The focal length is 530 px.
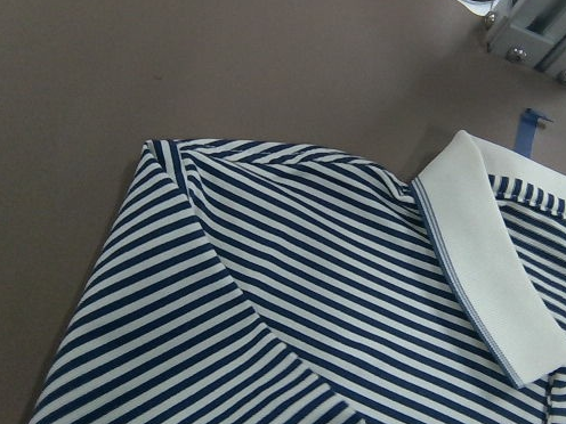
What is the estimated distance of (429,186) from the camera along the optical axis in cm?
24.6

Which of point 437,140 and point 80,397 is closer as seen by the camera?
point 80,397

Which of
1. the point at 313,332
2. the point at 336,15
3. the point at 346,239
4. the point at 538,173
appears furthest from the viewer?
the point at 336,15

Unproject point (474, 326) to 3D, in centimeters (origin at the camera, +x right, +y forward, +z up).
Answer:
(8.4, 22.9, -5.0)

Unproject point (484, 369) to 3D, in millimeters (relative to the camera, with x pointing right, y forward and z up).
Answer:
(87, 226, -68)

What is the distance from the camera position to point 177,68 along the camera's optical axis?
0.262 meters

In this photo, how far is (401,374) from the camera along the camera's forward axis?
218 mm

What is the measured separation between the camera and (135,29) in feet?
0.876

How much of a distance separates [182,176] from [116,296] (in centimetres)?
5.7

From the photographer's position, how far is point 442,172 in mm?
249

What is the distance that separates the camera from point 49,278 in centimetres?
21.0

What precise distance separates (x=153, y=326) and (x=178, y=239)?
35mm

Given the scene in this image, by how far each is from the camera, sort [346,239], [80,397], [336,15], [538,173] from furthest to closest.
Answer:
[336,15], [538,173], [346,239], [80,397]

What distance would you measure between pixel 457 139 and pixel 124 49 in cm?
16.7

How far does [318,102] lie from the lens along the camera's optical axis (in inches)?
10.63

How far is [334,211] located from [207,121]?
7.4cm

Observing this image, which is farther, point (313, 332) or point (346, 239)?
point (346, 239)

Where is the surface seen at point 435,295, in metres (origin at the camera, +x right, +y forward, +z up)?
(0.069, 0.236, -0.038)

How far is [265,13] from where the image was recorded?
0.287 meters

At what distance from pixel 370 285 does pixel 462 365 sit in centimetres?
5.2

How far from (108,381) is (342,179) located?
0.129 metres

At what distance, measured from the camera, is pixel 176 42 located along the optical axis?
268 millimetres

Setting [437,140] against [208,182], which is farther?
[437,140]
